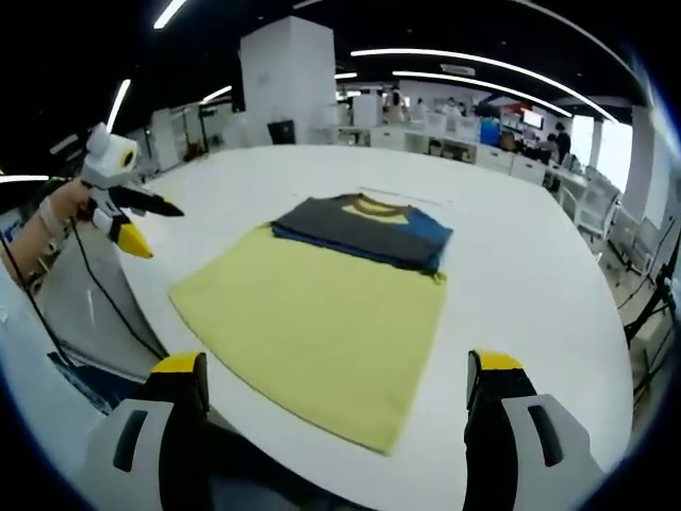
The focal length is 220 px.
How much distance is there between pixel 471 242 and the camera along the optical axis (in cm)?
37.0

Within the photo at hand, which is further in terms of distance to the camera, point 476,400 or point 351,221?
point 351,221

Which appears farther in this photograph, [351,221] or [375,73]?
[375,73]

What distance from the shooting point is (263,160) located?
3.400 feet

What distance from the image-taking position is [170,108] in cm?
387.9

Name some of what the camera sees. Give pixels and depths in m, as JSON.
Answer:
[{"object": "pillar", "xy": [282, 75], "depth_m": 2.206}]

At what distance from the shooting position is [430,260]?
31.6cm

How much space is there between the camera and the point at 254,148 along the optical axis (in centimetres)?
145.3

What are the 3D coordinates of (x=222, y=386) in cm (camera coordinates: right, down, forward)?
(-11.6, 13.4, 18.3)

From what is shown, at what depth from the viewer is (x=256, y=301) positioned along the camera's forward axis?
0.922 feet

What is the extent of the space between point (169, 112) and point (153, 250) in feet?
21.840

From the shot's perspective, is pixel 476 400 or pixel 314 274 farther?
pixel 314 274

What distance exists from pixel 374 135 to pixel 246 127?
2.069 m

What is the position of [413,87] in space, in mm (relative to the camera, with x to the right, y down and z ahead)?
(2151, -4679, 4693)

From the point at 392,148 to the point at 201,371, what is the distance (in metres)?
2.551

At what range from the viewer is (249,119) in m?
2.834

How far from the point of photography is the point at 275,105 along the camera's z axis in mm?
2523

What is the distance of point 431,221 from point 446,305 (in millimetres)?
218
